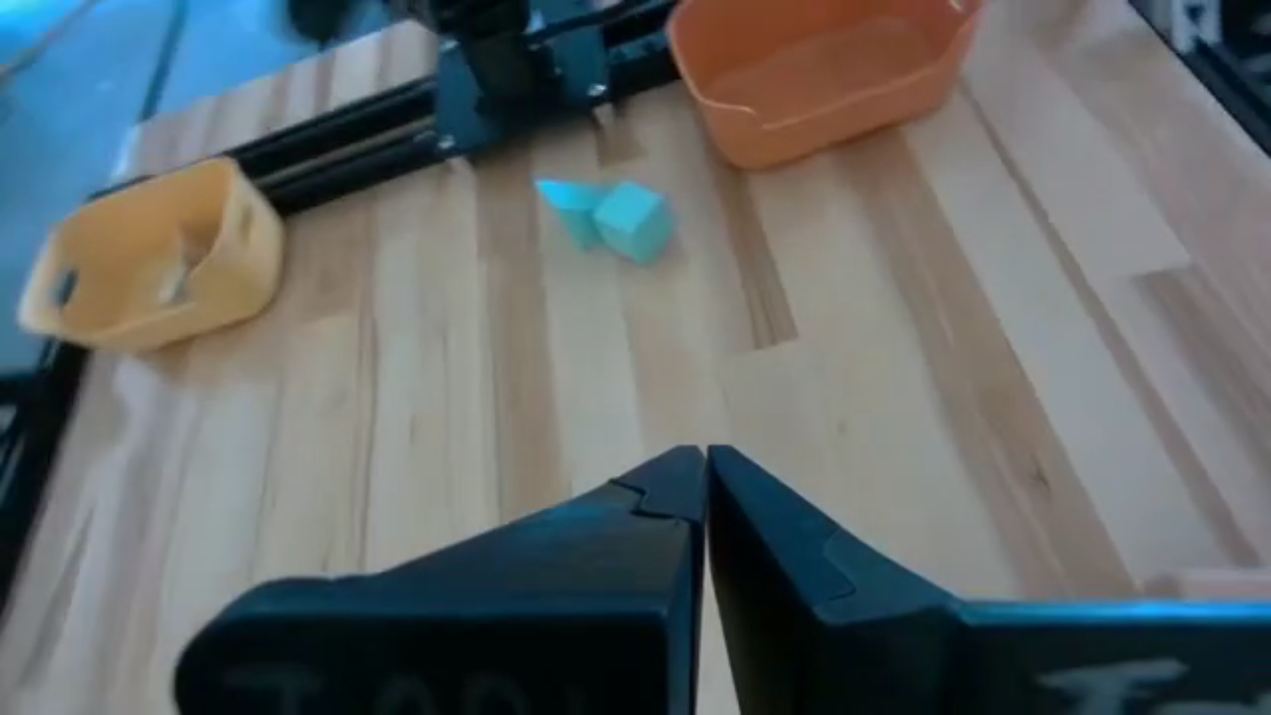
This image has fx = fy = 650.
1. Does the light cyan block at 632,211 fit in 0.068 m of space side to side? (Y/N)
Y
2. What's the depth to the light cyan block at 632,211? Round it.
35 cm from the camera.
